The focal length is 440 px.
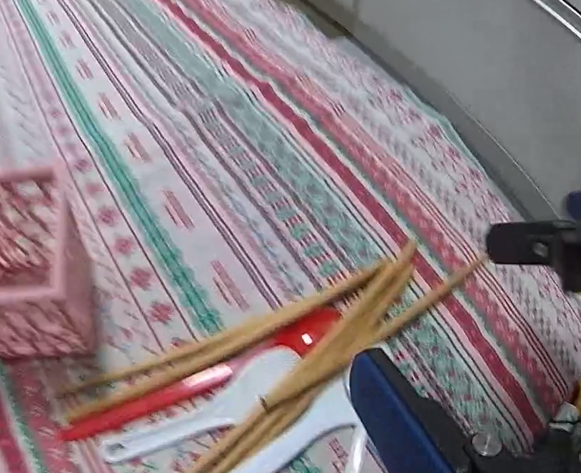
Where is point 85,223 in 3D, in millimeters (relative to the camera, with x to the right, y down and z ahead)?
(-138, -9, 274)

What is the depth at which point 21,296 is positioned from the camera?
0.151 m

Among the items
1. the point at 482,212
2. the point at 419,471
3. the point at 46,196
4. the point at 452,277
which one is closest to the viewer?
the point at 419,471

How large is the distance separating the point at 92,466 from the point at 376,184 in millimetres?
280

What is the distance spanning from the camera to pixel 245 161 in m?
0.333

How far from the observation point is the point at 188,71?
0.388 m

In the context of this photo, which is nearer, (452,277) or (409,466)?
(409,466)

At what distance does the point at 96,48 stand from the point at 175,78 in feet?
0.340

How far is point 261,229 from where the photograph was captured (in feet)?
0.984

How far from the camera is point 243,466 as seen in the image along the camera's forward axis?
201mm

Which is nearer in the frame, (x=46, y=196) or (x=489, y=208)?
(x=46, y=196)

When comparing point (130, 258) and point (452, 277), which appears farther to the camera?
point (452, 277)

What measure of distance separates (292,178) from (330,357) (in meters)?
0.141

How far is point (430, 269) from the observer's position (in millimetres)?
310

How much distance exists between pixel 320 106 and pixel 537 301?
25.0 centimetres

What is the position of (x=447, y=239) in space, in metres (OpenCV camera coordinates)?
(0.125, 0.002, 0.330)

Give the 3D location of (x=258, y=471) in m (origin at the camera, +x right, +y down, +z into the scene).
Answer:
(-0.010, 0.119, 0.202)

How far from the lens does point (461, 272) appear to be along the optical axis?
0.311 meters

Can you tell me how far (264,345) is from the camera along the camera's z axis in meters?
0.252

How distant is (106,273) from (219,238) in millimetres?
78

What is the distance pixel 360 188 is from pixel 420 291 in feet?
0.305

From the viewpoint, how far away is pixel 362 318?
273mm

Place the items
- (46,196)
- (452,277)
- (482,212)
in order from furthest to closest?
(482,212) > (452,277) > (46,196)
